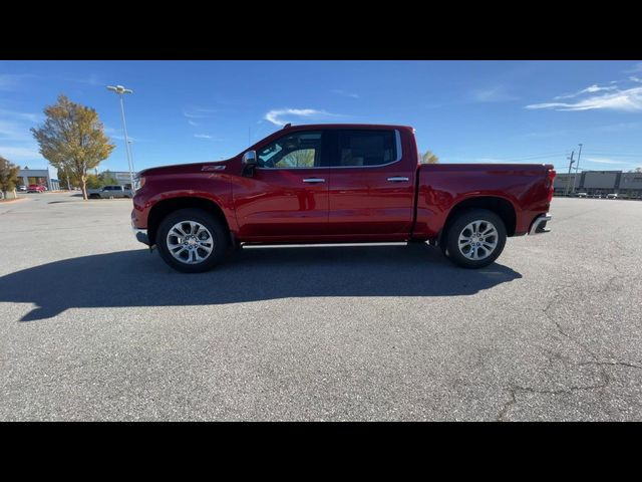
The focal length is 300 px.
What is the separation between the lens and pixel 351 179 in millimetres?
4234

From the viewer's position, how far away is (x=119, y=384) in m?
2.02

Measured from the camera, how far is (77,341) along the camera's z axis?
256cm

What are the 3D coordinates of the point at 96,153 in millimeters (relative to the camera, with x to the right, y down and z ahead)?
(-20645, -8082, 27500)

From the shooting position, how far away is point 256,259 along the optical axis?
509 centimetres

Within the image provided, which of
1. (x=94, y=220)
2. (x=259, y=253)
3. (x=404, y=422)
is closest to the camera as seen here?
(x=404, y=422)

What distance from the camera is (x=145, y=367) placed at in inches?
87.3

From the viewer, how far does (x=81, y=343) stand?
253 cm

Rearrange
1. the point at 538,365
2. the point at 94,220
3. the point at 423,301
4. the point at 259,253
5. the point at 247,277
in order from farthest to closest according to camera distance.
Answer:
the point at 94,220, the point at 259,253, the point at 247,277, the point at 423,301, the point at 538,365

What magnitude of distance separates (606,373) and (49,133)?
36796 mm

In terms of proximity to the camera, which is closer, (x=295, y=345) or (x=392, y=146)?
(x=295, y=345)

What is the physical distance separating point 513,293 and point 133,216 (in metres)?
5.21

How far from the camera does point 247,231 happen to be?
14.4 ft

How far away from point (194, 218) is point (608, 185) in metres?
77.3

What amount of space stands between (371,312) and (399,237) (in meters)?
1.78

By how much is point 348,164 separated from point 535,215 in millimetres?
2882

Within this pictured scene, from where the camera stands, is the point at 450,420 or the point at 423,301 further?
the point at 423,301

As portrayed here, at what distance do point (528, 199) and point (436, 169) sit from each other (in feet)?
4.68

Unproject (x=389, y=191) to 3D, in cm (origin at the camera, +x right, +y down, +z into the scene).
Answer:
(98, -71, 427)

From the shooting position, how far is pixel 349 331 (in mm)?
2701

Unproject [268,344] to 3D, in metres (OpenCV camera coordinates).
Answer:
(-0.44, 0.87, 2.50)

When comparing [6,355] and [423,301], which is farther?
[423,301]

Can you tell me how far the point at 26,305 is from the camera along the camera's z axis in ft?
10.9
